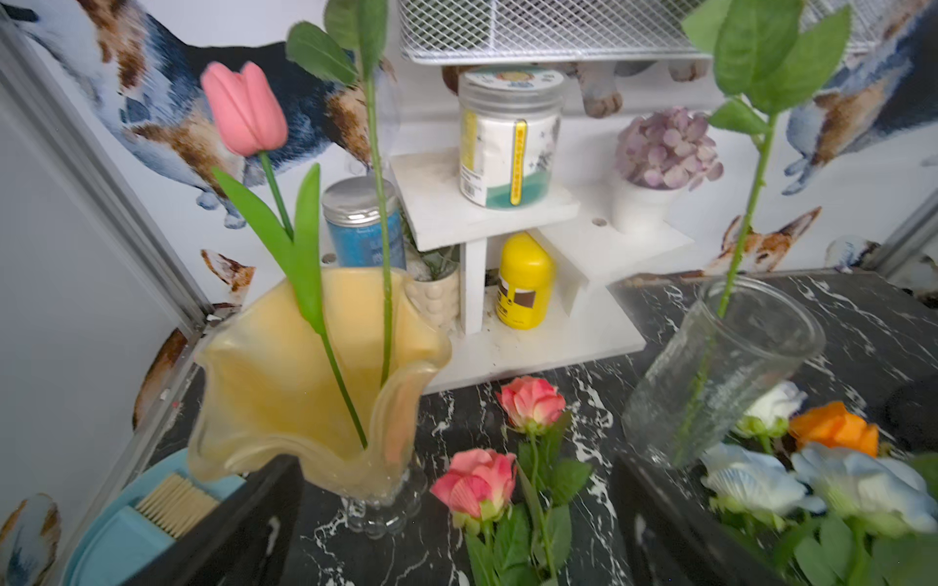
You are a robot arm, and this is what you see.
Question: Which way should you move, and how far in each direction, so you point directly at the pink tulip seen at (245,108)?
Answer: left: 11.8 centimetres and up: 8.8 centimetres

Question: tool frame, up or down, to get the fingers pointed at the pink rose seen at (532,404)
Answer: down

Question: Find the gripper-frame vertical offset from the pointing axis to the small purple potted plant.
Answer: up: 5.5 centimetres

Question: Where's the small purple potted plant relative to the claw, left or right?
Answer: right

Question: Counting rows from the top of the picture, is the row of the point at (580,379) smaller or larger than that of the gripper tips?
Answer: smaller

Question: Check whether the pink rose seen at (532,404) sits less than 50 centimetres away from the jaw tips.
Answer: yep

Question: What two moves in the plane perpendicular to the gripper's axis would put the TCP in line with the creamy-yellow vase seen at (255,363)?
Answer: left: 13.3 centimetres and down: 5.1 centimetres

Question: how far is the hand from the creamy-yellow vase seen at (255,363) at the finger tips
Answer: ~17.8 centimetres

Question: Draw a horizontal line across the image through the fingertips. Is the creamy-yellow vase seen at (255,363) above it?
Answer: yep

